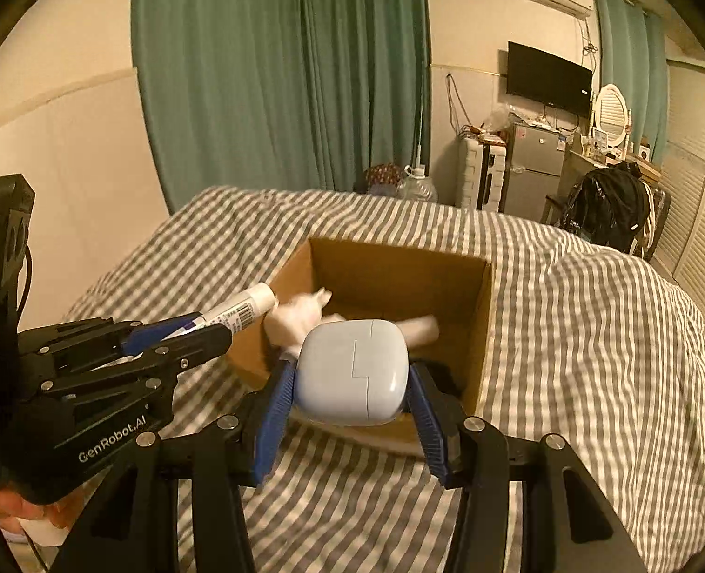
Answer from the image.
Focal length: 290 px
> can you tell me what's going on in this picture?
a black gripper holds a pale rounded case over an open box in a bedroom, while another gripper on the left holds a white tube.
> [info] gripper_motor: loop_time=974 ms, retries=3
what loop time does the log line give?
the log line gives a loop time of 974 ms.
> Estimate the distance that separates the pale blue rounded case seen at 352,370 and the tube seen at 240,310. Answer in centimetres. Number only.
9.1
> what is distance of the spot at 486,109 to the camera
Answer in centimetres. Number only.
162.2
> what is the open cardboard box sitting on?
the cardboard box is on a bed with a checked cover.
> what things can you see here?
grippers, rounded case, white tube, cardboard box, bed, curtains, tv, fridge, suitcase, mirror, black bag
